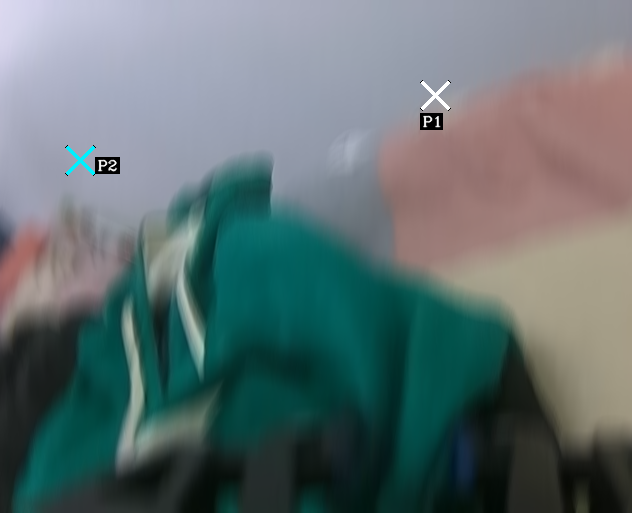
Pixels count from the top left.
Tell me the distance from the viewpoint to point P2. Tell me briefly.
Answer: 166.2 centimetres, roughly.
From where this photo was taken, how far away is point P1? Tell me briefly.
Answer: Roughly 130.2 centimetres from the viewpoint.
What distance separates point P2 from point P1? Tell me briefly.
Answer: Just about 131.0 centimetres.
